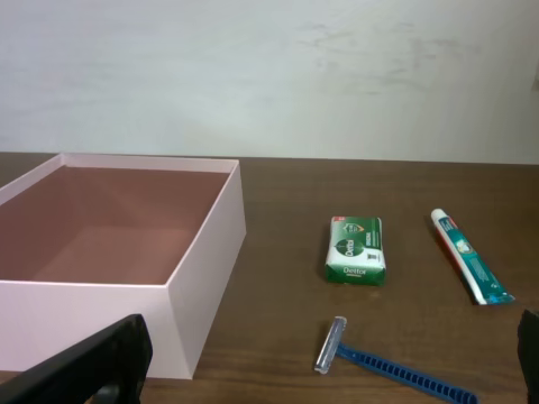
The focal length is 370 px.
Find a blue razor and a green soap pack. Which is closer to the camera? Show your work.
Blue razor: pixel (386, 368), depth ~ 27.0 cm
Green soap pack: pixel (356, 258), depth ~ 34.8 cm
Compare the depths: 27.0 < 34.8
Closer: blue razor
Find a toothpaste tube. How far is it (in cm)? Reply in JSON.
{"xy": [489, 292], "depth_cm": 33.6}
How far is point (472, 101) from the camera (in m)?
0.577
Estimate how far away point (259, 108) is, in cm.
58.8
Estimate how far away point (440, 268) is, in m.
0.380
